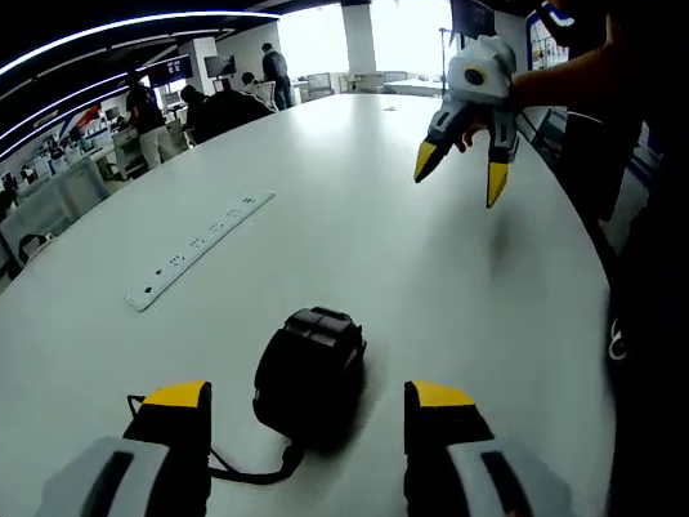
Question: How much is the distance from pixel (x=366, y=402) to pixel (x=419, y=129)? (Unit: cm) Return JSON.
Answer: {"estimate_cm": 82.8}

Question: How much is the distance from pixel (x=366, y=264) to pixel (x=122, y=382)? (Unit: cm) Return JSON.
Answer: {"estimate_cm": 29.9}

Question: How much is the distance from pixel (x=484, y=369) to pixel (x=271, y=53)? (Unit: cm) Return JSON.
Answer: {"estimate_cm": 471.2}

